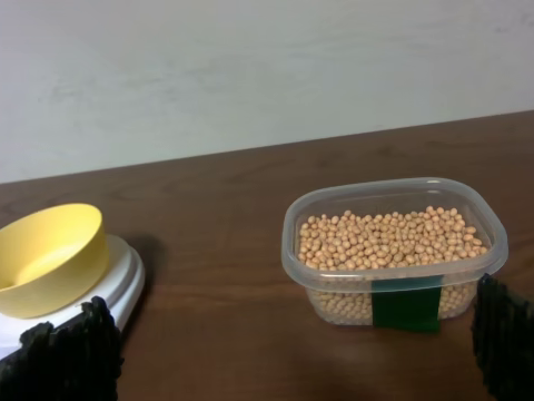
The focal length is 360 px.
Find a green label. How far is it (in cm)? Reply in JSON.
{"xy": [404, 310], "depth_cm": 25.3}
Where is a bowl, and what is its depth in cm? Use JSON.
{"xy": [18, 289], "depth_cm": 27.1}
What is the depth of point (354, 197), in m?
0.325
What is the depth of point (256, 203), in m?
0.475
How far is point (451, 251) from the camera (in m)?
0.270
